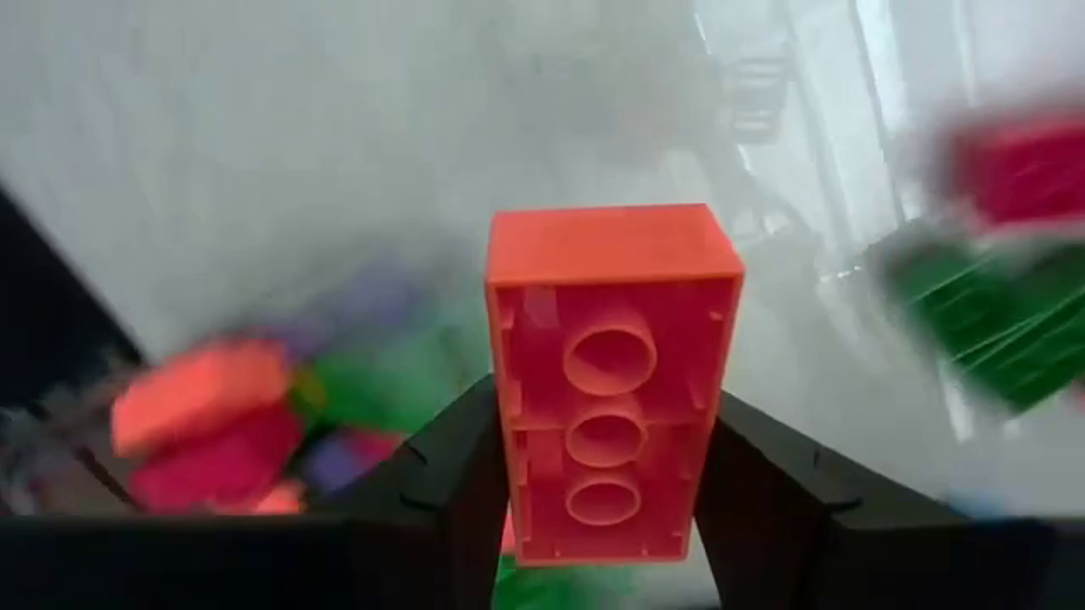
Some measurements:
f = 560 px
Input: teleop here, will the long orange brick fit between the pads at 3 in open? Write 1 for yes and 0 for no.
Output: 1
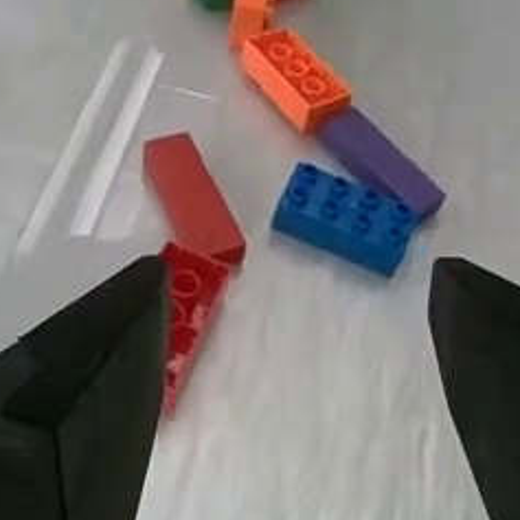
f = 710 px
Input: teleop here, will the blue block fit between the pads at 3 in open? Write 1 for yes and 0 for no.
Output: 1
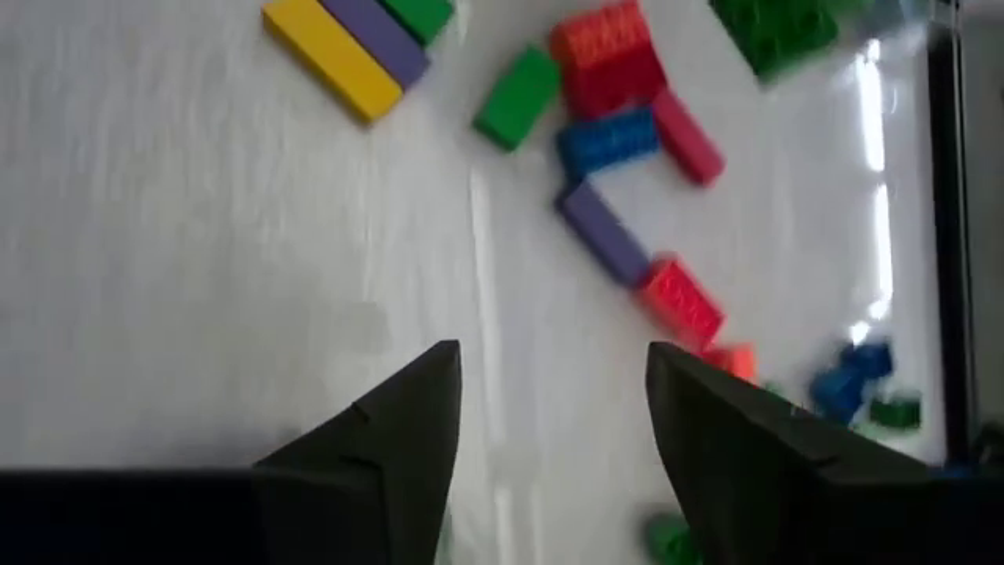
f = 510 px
Input: teleop here, will the small green block fit between the pads at 3 in open? Write 1 for yes and 0 for no.
Output: 1
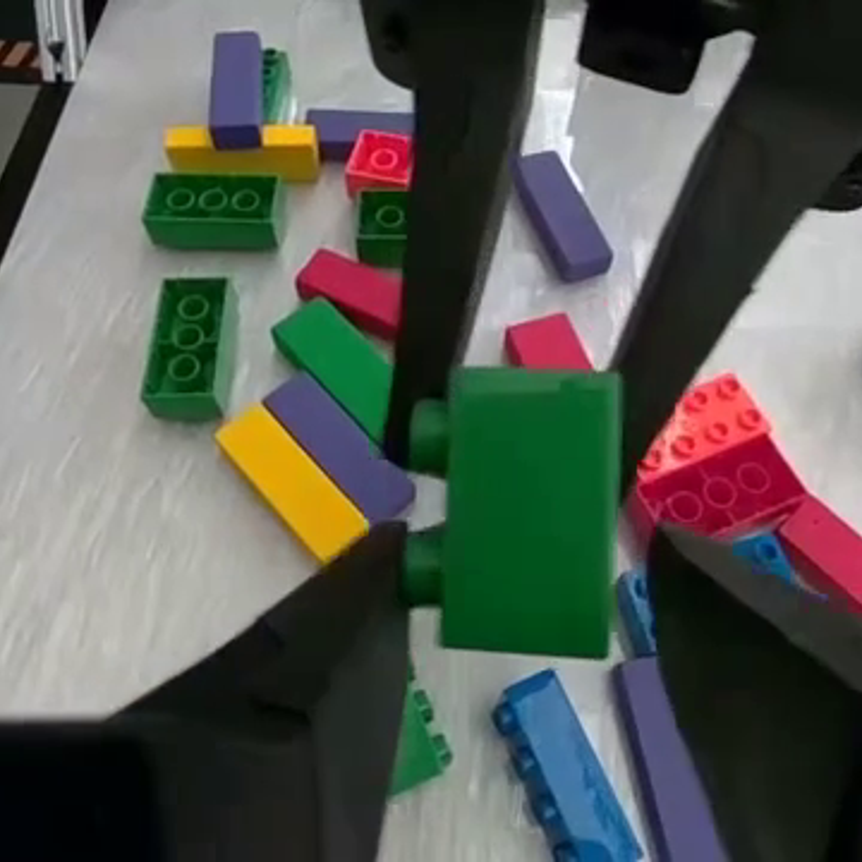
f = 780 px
Input: teleop here, will the green studded block at (523, 508) fit between the pads at 0.32 in open? Write 1 for yes and 0 for no.
Output: 0
